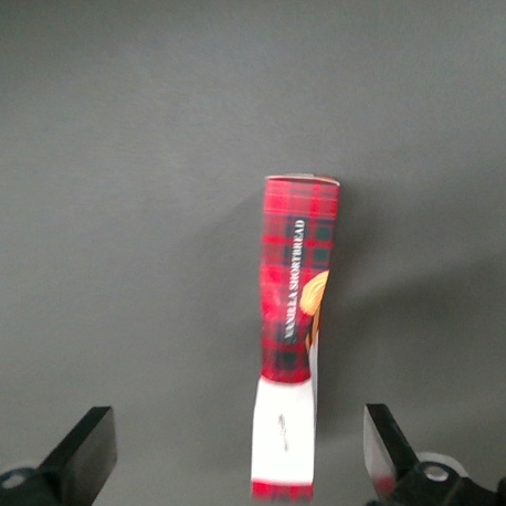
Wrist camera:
> What translation of the gripper, in its own frame, lands the fingertips on the box at (x=293, y=320), in centimetres?
Roughly 2.7 centimeters to the right, 1.0 centimeters up and 8.5 centimeters forward.
